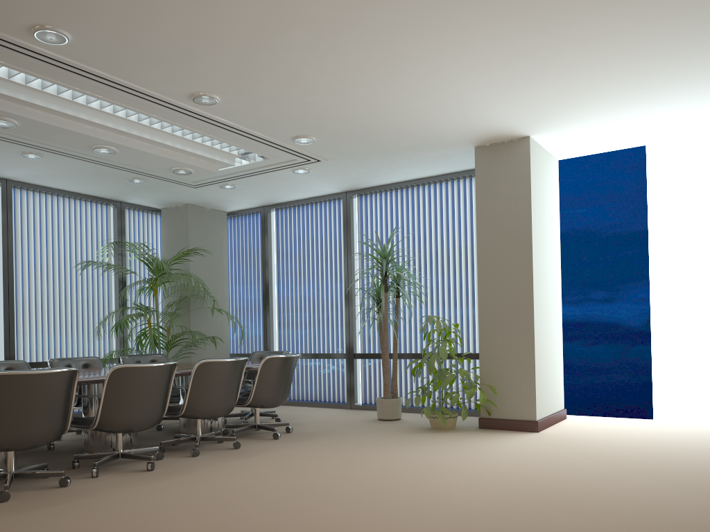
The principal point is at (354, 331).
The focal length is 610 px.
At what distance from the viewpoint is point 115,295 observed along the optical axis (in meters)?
8.82

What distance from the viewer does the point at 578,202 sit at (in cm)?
3121

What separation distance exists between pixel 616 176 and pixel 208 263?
2721 cm

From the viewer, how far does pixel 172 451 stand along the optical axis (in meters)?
5.61

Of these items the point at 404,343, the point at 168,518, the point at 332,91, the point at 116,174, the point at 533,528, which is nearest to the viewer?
the point at 533,528

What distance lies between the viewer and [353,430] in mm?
6635

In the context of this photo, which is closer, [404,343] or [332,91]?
[332,91]

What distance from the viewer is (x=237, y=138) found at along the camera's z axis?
20.2ft

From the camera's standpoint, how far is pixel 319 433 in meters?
6.50

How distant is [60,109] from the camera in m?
5.06

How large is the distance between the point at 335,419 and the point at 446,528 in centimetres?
436

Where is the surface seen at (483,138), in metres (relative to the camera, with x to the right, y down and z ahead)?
(1.33, -1.99, 6.33)

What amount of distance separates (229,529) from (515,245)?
4323 millimetres

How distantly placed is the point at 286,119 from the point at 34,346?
15.3 feet

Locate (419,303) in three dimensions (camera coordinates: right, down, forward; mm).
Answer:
(842, -358, 8026)

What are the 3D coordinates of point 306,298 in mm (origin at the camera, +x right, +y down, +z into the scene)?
(-729, -489, 9122)

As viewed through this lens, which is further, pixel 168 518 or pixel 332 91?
pixel 332 91

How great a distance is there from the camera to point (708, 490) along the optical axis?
12.7 ft

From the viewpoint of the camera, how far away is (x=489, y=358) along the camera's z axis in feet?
21.4

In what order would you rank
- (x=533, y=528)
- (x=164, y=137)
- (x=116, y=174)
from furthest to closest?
(x=116, y=174), (x=164, y=137), (x=533, y=528)

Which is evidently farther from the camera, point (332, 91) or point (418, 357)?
point (418, 357)

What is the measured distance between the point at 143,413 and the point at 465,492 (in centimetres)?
256

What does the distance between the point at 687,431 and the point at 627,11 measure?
13.4ft
